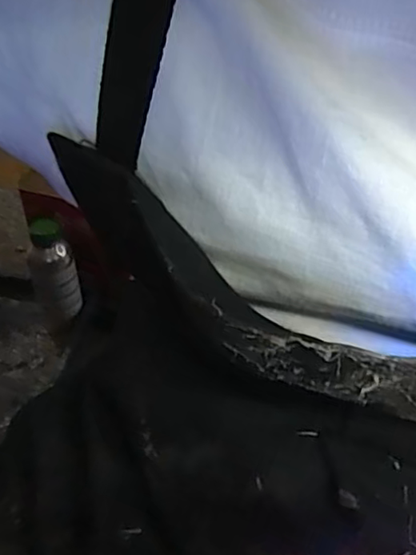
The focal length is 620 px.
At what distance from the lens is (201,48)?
0.209 metres

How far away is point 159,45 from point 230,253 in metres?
0.077

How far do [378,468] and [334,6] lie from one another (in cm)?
20.8

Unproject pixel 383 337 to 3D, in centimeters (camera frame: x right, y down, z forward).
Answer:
(6.8, 2.4, 24.2)

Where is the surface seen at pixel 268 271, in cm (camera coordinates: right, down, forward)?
(2.3, -0.2, 23.8)

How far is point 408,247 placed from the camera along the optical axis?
0.671 ft

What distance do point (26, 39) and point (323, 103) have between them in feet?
0.348

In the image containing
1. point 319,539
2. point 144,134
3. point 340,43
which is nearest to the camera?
point 340,43

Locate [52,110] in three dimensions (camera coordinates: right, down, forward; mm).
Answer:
(-59, -62, 240)

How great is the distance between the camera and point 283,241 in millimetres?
222

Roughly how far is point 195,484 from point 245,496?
0.033m

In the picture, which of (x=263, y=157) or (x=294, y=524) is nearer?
(x=263, y=157)

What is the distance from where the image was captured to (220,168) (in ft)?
0.721

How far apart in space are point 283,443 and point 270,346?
0.118 m

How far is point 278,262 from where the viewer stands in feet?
0.751

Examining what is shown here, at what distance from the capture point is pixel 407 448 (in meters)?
0.299

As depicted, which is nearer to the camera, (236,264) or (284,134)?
(284,134)

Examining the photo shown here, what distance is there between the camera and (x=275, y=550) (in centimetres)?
29.8

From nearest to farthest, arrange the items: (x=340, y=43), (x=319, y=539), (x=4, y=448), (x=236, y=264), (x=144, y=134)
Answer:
(x=340, y=43) < (x=144, y=134) < (x=236, y=264) < (x=319, y=539) < (x=4, y=448)

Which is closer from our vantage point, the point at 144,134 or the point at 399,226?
the point at 399,226

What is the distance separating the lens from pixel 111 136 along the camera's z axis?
232 millimetres

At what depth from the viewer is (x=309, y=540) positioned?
0.963ft
